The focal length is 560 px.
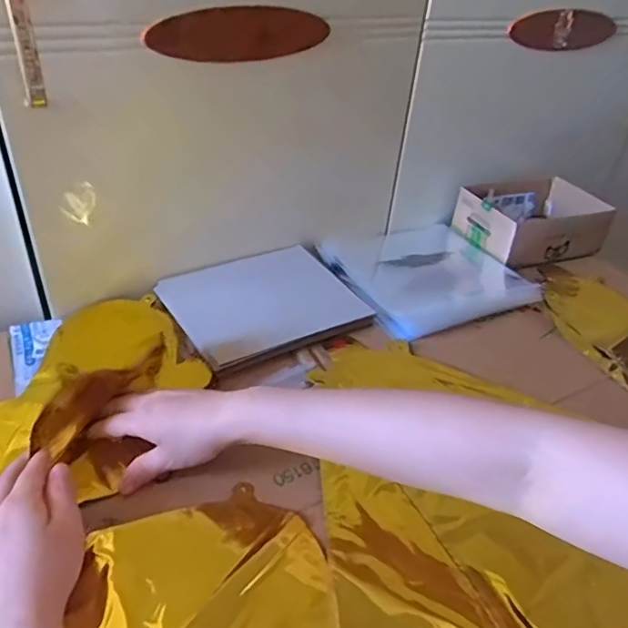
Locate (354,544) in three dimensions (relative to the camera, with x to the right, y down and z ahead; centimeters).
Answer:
(3.1, 17.7, 43.0)

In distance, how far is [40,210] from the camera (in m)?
0.706

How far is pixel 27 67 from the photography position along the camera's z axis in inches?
17.98

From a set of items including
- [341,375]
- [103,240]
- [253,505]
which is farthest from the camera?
[103,240]

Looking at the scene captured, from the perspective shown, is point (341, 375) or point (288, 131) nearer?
point (341, 375)

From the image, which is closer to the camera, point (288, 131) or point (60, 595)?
point (60, 595)

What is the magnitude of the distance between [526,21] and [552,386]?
0.482m

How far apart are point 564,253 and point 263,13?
21.51 inches

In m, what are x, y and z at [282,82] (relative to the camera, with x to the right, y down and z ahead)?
(-0.036, -0.267, 0.645)

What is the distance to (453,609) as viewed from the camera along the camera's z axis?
39.8 cm

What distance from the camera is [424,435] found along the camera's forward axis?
359mm

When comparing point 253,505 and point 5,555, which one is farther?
point 253,505

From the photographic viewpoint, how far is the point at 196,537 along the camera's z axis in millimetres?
420

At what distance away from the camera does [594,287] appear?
0.785 metres

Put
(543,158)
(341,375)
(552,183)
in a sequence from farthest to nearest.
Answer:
(543,158), (552,183), (341,375)

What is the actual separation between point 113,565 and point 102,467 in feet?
0.298

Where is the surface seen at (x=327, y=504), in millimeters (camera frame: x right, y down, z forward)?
(11, 153, 451)

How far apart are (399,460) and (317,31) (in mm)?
453

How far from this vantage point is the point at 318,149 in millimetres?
730

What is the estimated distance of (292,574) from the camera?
0.403m

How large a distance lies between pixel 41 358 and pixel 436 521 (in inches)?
15.96

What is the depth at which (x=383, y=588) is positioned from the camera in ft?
1.336

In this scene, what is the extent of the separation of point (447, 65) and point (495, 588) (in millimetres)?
677
